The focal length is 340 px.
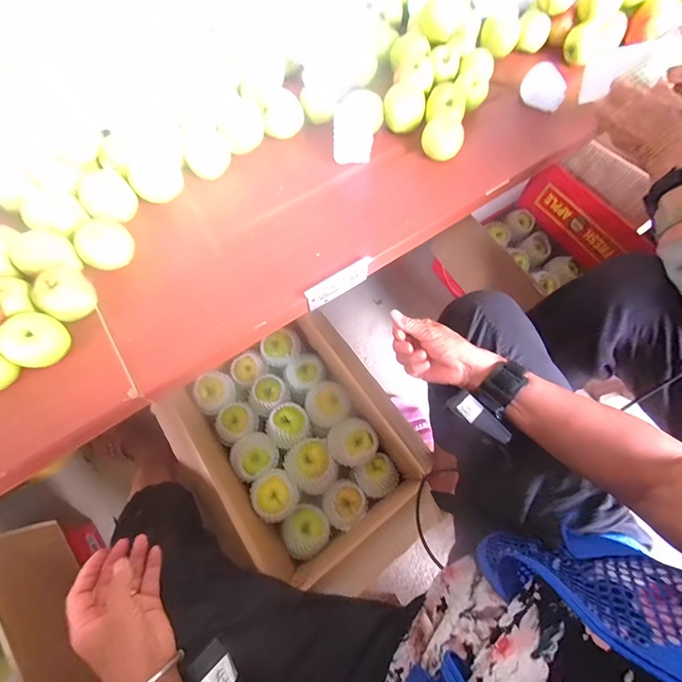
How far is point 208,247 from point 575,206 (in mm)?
803

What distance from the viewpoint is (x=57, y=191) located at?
457 mm

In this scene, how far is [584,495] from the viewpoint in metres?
0.376

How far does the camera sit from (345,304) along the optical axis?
889 mm

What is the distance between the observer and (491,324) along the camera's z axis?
0.432 m

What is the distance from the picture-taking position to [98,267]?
0.437 metres

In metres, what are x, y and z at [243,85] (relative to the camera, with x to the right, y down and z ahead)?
(-0.162, -0.425, 0.561)

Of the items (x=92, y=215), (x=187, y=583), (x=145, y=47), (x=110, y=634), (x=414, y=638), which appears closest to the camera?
(x=110, y=634)

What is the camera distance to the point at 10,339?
0.357 meters

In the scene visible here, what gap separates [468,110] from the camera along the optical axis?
560 mm

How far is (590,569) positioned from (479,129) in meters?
0.649

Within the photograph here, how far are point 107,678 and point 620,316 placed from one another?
0.649m

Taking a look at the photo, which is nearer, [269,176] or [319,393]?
[269,176]

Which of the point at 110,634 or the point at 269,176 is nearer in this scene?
the point at 110,634

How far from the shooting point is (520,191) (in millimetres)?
846

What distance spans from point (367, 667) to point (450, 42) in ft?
2.964

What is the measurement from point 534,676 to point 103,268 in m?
0.573

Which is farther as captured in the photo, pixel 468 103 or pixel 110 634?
pixel 468 103

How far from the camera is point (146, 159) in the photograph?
481mm

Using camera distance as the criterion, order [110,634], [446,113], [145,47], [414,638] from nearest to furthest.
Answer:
[110,634] < [414,638] < [446,113] < [145,47]

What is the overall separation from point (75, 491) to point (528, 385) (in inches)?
35.41

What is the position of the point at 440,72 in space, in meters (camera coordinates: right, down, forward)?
(0.169, -0.456, 0.571)

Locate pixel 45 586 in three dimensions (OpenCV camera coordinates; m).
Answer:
(-0.438, 0.364, 0.500)
